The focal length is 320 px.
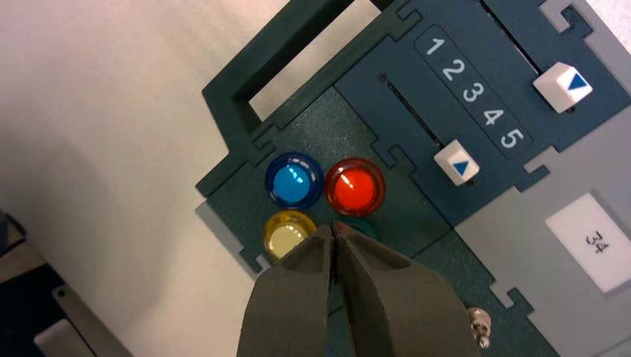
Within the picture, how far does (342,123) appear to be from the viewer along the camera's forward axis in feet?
0.554

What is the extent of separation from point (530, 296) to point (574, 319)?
0.083 ft

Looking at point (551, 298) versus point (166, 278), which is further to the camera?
point (166, 278)

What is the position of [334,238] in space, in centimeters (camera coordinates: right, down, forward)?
(0.8, 2.4, 12.1)

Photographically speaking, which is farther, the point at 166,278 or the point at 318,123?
the point at 166,278

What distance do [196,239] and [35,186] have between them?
0.176m

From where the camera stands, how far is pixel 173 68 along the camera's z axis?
270mm

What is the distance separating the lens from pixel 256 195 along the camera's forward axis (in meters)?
0.182

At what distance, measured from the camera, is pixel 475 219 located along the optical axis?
0.544 ft

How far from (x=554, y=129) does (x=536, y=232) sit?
53 millimetres

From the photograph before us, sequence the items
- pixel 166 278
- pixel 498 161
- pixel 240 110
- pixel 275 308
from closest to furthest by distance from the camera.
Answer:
1. pixel 275 308
2. pixel 498 161
3. pixel 240 110
4. pixel 166 278

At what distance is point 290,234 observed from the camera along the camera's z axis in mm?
175

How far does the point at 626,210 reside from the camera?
155 millimetres

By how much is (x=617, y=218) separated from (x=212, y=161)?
0.887ft

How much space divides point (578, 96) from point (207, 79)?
24.8cm

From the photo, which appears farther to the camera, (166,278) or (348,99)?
(166,278)

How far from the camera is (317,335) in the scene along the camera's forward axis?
6.9 cm

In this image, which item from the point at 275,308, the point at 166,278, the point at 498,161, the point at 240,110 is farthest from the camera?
the point at 166,278

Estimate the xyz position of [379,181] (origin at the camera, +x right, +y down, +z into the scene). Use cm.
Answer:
(3.5, 0.3, 16.7)

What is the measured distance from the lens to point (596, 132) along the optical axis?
15.1 centimetres

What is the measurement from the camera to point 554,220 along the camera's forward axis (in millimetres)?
160

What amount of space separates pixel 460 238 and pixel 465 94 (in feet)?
0.246

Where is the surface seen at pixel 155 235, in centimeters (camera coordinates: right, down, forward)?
(-14.9, 5.6, 29.7)
